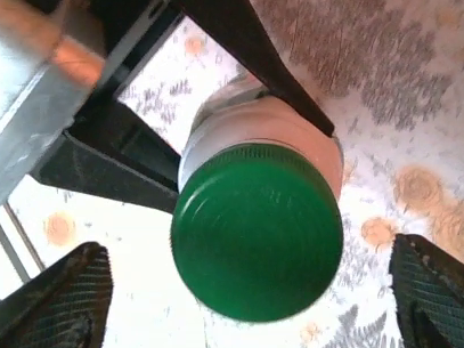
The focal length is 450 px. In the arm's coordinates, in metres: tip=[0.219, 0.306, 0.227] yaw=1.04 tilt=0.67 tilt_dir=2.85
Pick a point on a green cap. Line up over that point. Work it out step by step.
Green cap: pixel (257, 237)
Where the gripper would land: (251, 260)
Error right in the image ≈ 0.002 m
Error up in the image ≈ 0.005 m
Image right, in the arm's axes = (cos(yaw), sin(yaw)) = (cos(1.04), sin(1.04)) = (0.506, 0.862)
Image up, in the arm's axes = (-sin(yaw), cos(yaw)) = (-0.862, 0.506)
Move = error right × image right + error up × image up = 0.002 × (0.506, 0.862) + 0.005 × (-0.862, 0.506) = (-0.003, 0.004) m
New position = tip + move = (0.219, 0.306) + (-0.003, 0.004) = (0.216, 0.310) m
Length of the move = √((-0.003)² + 0.004²) = 0.005 m
Lined up to begin with (within 0.02 m)? 0.005 < 0.02, so yes
